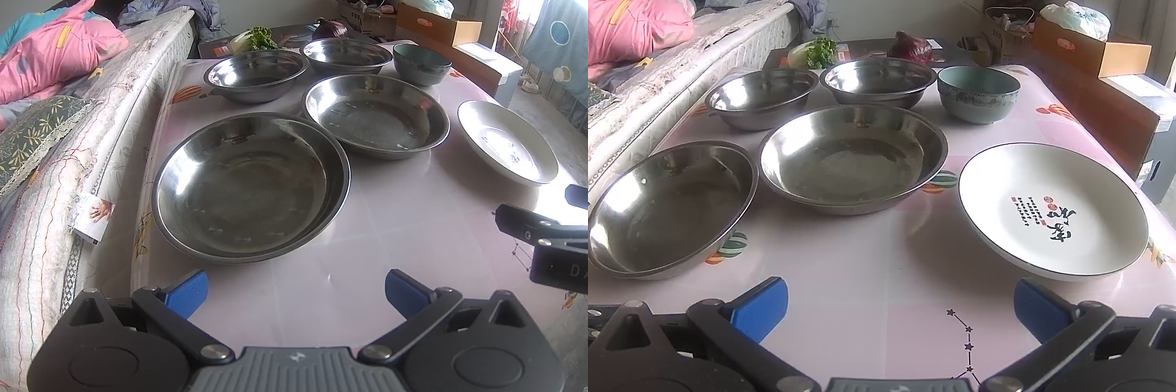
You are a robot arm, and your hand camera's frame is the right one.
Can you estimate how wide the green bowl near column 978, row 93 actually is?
Around 0.101 m, I'd say.
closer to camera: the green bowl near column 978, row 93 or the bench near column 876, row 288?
The bench.
